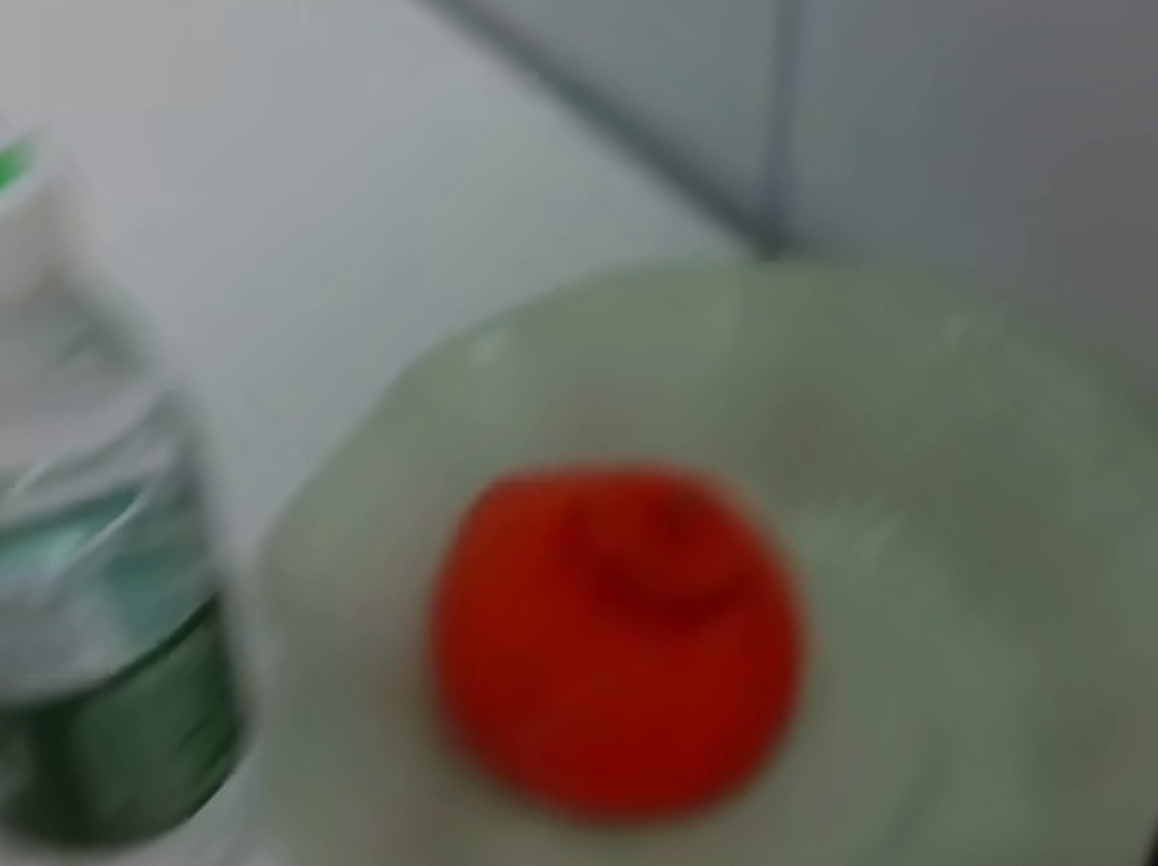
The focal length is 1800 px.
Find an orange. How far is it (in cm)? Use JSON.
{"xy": [620, 635], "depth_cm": 38.9}
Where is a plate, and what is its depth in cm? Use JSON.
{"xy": [1016, 578], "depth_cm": 45.3}
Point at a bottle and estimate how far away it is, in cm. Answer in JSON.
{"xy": [46, 549], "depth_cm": 31.8}
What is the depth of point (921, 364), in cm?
46.8
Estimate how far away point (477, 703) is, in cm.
39.4
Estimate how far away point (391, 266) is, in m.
0.552
